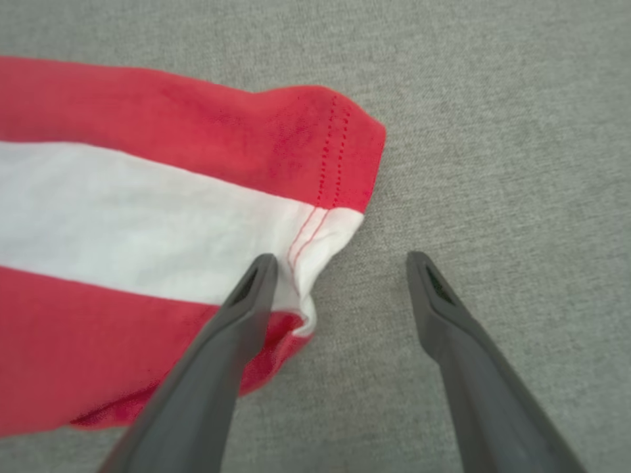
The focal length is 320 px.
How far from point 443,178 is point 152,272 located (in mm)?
98

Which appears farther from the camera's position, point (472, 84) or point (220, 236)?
point (472, 84)

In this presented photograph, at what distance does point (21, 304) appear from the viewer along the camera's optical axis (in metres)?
0.092

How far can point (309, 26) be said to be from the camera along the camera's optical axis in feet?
0.436

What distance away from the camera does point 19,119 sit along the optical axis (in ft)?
0.335

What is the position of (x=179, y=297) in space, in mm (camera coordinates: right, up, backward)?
(-39, -18, -94)

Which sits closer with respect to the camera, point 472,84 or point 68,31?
point 472,84

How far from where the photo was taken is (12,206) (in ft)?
0.322

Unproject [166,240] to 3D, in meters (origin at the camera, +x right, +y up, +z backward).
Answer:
(-0.044, -0.001, -0.097)

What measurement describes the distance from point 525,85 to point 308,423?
0.466 ft

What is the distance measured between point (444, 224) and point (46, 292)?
0.121 meters

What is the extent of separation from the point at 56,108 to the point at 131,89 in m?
0.024

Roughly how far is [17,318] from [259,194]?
0.076 metres

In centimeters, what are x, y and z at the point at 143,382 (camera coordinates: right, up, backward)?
(-4.7, -4.0, -8.9)

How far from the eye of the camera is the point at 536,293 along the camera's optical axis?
0.326 feet

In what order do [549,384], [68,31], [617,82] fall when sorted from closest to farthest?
1. [549,384]
2. [617,82]
3. [68,31]

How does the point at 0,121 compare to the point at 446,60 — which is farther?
the point at 446,60

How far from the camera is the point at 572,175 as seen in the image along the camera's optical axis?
0.109 metres

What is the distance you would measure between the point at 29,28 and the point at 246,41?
0.339 ft

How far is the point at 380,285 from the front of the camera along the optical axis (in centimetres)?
10.3

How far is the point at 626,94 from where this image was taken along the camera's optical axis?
117 millimetres

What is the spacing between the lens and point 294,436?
9.6cm

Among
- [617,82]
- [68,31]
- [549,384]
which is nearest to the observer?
[549,384]
